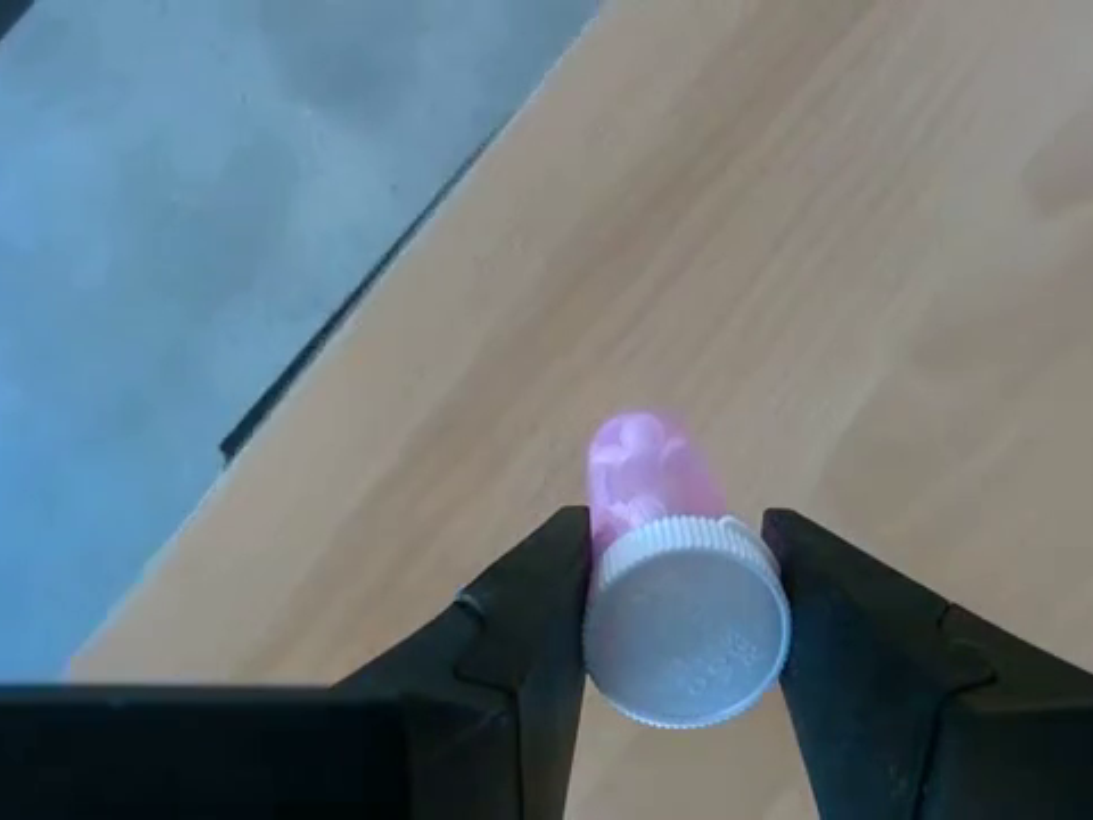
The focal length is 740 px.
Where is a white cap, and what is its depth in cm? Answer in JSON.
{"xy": [686, 634], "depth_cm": 8.7}
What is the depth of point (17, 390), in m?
1.195
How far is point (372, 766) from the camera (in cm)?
3.5
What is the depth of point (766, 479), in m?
0.177
